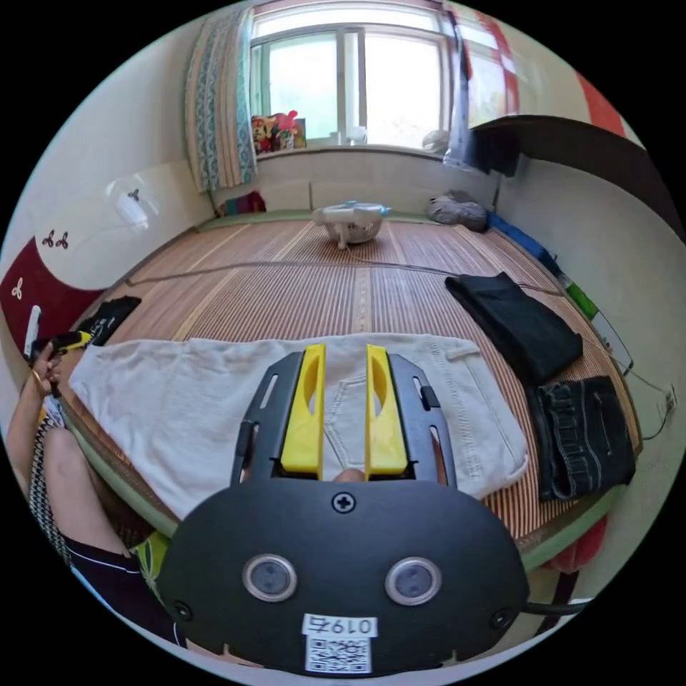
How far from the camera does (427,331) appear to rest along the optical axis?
0.532 meters

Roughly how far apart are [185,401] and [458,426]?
1.826ft

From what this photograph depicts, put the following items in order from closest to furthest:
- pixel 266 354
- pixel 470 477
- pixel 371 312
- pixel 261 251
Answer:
pixel 470 477 < pixel 266 354 < pixel 371 312 < pixel 261 251

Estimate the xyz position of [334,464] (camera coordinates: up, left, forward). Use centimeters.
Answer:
(-19.4, 2.0, 30.2)

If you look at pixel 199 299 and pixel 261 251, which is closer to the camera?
pixel 199 299

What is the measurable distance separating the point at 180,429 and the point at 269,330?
1.140ft

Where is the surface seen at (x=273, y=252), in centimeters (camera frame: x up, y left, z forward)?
(51.0, 39.6, 97.7)

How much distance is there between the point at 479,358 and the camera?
1.301 feet

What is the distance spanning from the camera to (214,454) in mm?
317

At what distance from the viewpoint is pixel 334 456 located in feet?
1.024

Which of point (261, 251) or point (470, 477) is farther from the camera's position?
point (261, 251)

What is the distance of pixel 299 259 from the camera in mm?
893

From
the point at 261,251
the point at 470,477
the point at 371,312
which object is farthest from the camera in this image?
the point at 261,251

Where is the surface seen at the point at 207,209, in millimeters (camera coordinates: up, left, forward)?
(1619, 1640, 1701)

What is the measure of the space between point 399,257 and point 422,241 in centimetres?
36.1

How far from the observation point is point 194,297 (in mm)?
708

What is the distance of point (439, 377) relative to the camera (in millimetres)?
364

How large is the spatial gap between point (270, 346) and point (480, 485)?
517 mm

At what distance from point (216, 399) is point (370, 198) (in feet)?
7.125

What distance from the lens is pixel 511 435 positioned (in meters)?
0.277

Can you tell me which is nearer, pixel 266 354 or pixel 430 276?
pixel 266 354

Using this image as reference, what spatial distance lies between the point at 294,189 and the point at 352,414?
2.314m

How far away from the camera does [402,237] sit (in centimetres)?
113.4
